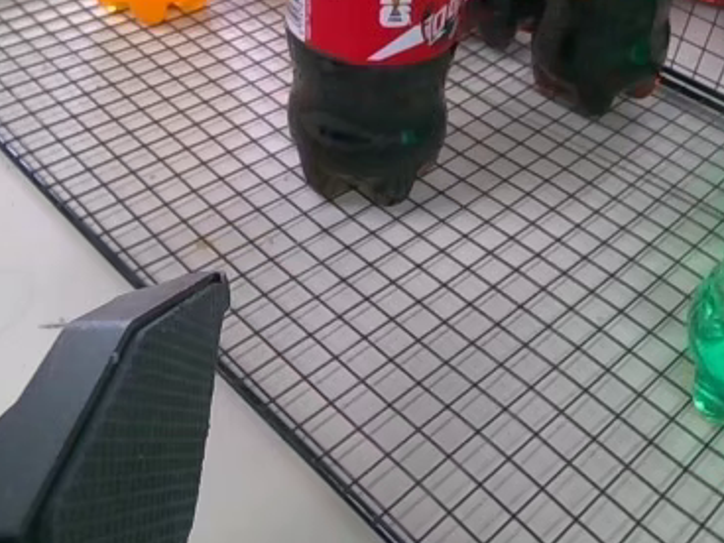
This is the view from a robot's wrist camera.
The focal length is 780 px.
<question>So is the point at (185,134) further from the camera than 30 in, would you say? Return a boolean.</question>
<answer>False</answer>
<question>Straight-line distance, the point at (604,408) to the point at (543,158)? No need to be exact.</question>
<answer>The distance is about 13 cm.</answer>
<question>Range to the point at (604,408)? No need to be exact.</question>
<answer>I'd estimate 24 cm.</answer>
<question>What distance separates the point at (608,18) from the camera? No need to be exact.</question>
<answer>Its depth is about 31 cm.</answer>
